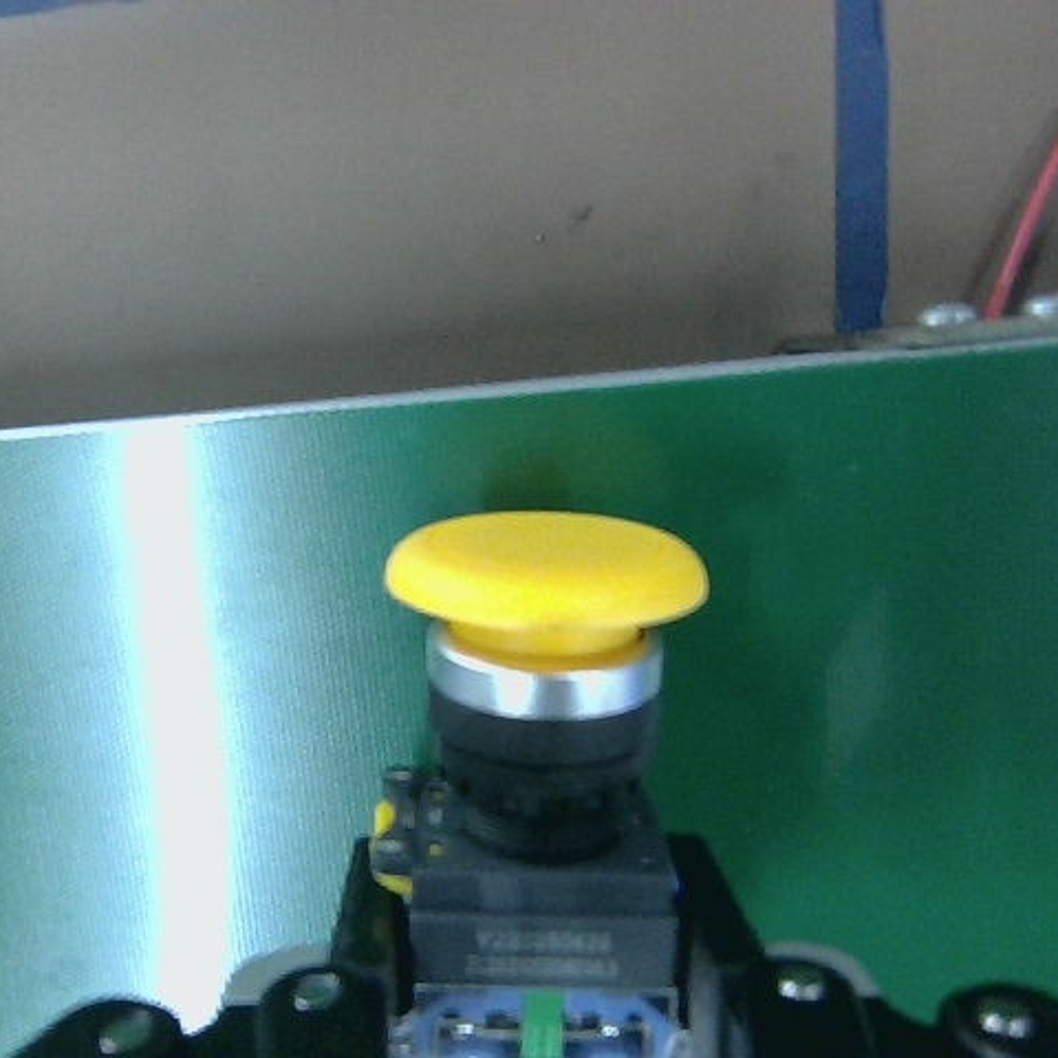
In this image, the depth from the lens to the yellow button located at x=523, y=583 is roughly 13.2 cm.
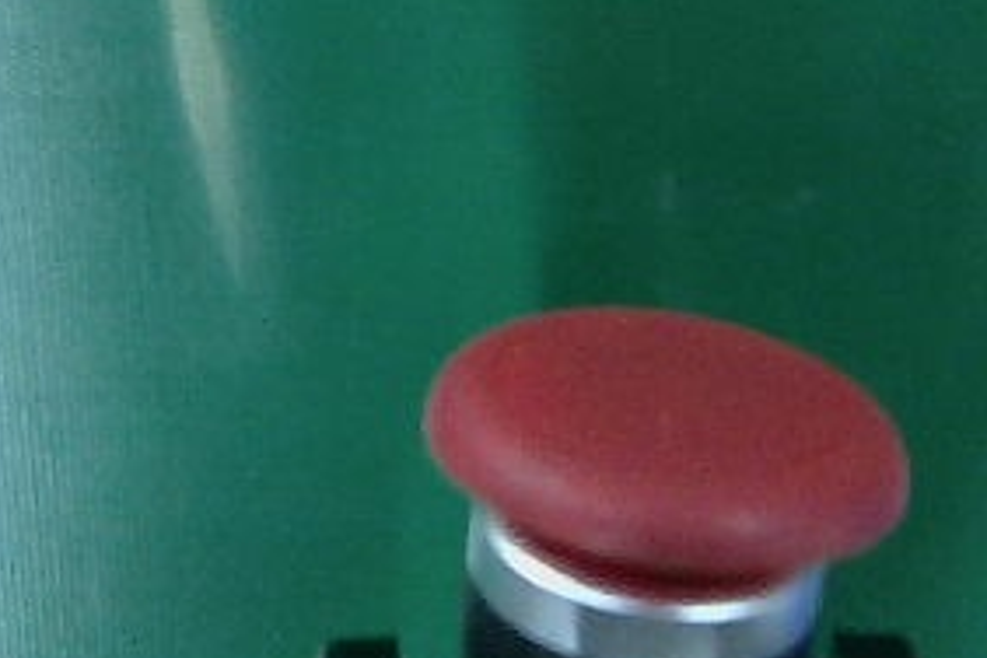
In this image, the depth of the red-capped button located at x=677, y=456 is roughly 13.6 cm.
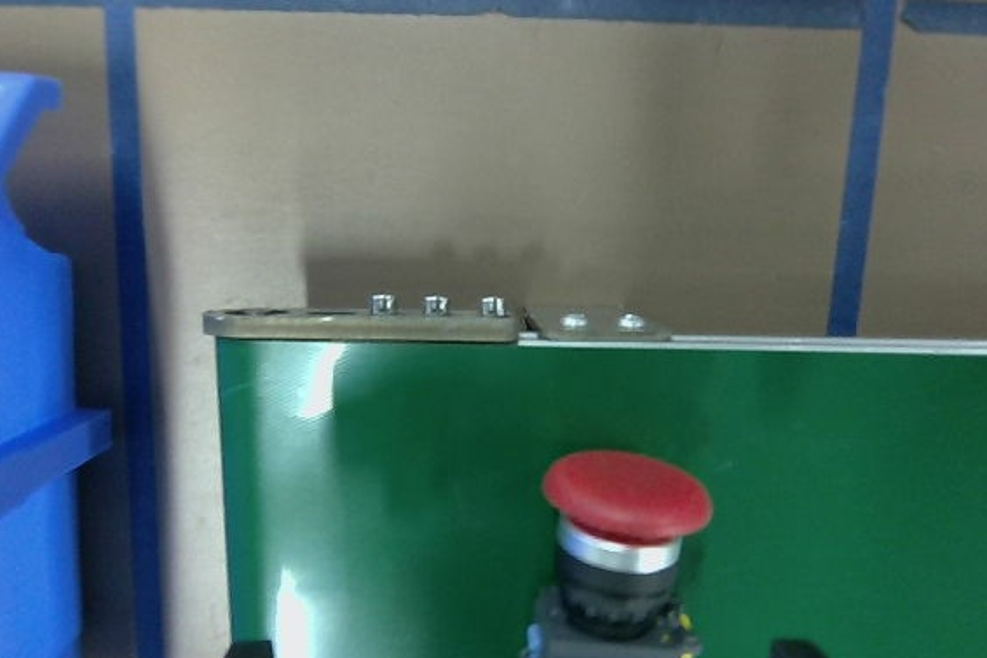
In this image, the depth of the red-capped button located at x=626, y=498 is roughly 21.3 cm.
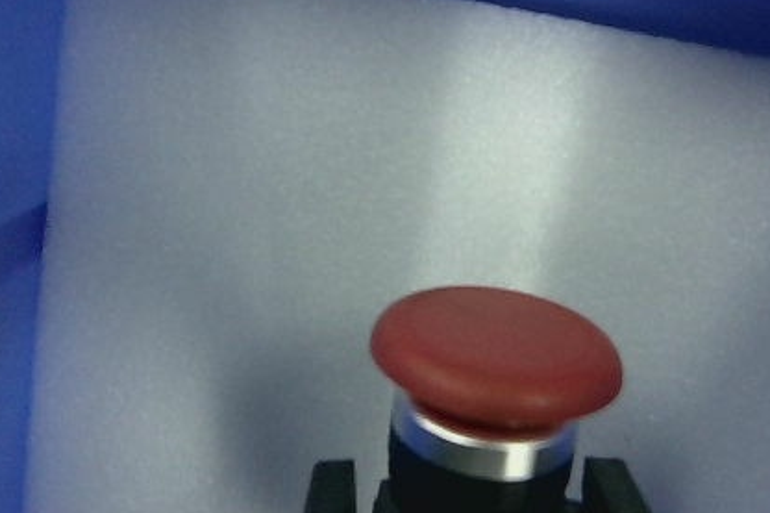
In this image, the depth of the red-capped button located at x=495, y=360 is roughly 14.0 cm.
